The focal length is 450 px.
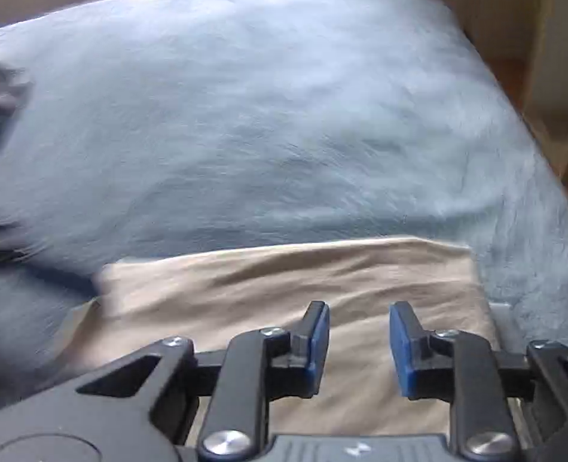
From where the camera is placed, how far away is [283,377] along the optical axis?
0.304 feet

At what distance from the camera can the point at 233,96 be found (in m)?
0.450

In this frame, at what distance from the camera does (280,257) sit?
215mm

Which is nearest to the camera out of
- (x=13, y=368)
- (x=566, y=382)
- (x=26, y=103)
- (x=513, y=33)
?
(x=566, y=382)

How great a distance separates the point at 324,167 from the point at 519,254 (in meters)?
0.171

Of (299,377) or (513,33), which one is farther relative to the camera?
(513,33)

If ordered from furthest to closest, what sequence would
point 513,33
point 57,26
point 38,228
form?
point 513,33, point 57,26, point 38,228

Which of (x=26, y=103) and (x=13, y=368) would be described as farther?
(x=26, y=103)

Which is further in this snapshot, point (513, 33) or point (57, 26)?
point (513, 33)

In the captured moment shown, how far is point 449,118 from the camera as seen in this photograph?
1.337ft

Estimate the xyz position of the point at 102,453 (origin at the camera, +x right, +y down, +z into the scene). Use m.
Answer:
(-0.028, 0.033, 0.058)

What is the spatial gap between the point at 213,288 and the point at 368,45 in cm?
41.2

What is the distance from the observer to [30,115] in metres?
0.487

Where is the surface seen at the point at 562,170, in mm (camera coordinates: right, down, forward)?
(712, -156, 990)

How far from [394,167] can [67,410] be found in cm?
33.4

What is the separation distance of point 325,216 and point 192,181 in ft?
0.387

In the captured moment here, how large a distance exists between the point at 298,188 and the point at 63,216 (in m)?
0.208

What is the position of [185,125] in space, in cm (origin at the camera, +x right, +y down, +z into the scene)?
(-9.9, -10.1, 42.5)

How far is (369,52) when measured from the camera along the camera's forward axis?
0.493 meters

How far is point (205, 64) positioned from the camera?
50.2cm

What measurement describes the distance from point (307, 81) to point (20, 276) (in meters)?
0.338

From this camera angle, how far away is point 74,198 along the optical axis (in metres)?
0.375

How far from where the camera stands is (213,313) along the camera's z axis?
201 millimetres
